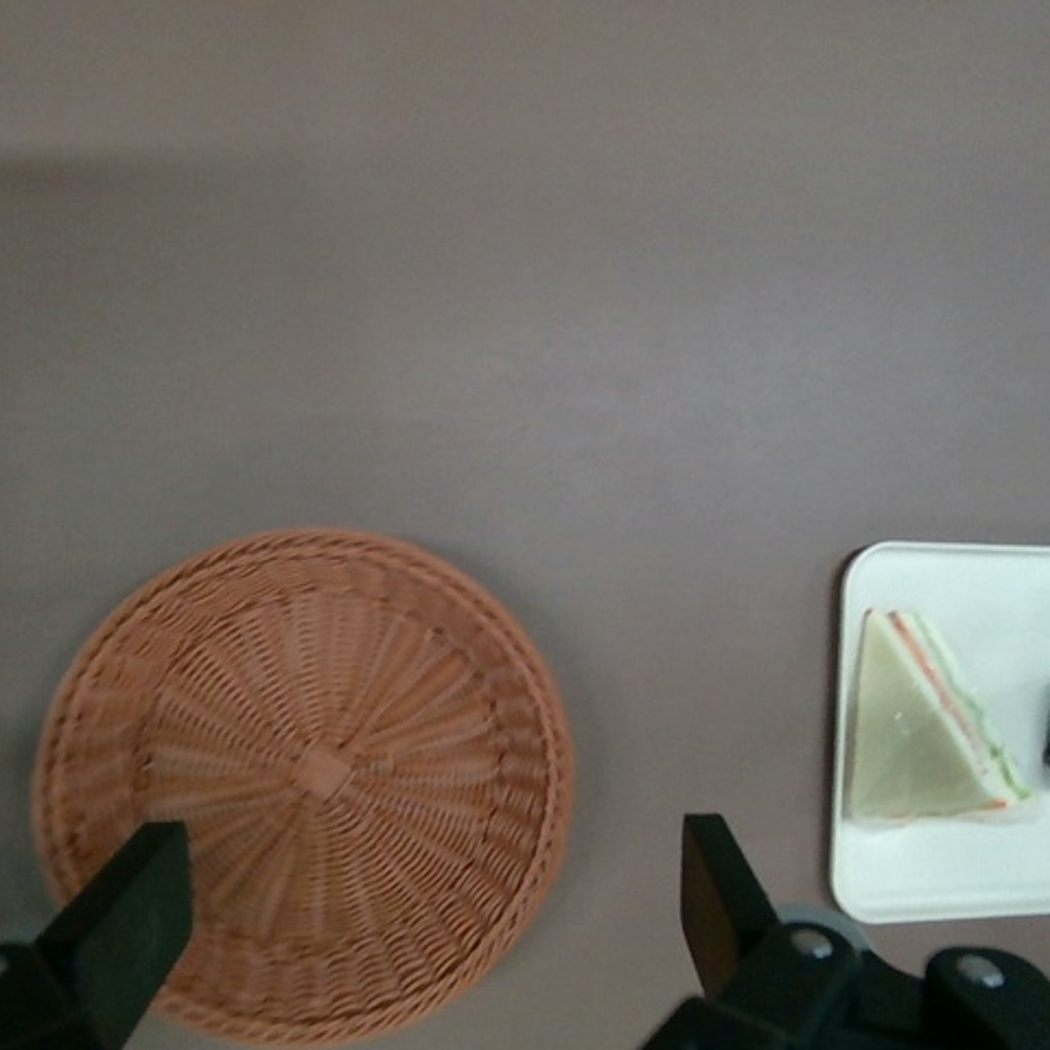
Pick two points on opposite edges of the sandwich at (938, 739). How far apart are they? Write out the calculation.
Actual span ≈ 12.9 cm
Edges: (938, 633), (938, 814)
Span in pixels = 814 − 633 = 181 px
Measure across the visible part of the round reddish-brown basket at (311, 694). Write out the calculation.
Actual span ≈ 29.6 cm
Edges: (133, 593), (483, 973)
Span in pixels = √((483 − 133)² + (973 − 593)²) = 517 px
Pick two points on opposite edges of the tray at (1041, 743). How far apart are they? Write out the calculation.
Actual span ≈ 26.7 cm
Edges: (1041, 547), (1041, 911)
Span in pixels = 911 − 547 = 364 px
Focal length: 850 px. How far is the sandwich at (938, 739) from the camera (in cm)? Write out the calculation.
Depth = focal length × actual span / span in pixels = 850 × 12.9 / 181 = 60.6 cm
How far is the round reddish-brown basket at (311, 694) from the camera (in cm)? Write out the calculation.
Depth = focal length × actual span / span in pixels = 850 × 29.6 / 517 = 48.7 cm
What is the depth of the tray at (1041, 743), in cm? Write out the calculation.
Depth = focal length × actual span / span in pixels = 850 × 26.7 / 364 = 62.3 cm
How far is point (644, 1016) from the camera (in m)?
0.57
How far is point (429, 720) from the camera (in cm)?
52.5
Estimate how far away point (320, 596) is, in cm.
51.2
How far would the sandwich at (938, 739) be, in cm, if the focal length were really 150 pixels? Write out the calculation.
Depth = focal length × actual span / span in pixels = 150 × 12.9 / 181 = 10.7 cm
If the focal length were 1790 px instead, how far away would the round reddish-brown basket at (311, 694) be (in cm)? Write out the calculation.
Depth = focal length × actual span / span in pixels = 1790 × 29.6 / 517 = 102.5 cm
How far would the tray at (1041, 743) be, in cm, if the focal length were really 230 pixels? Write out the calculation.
Depth = focal length × actual span / span in pixels = 230 × 26.7 / 364 = 16.9 cm
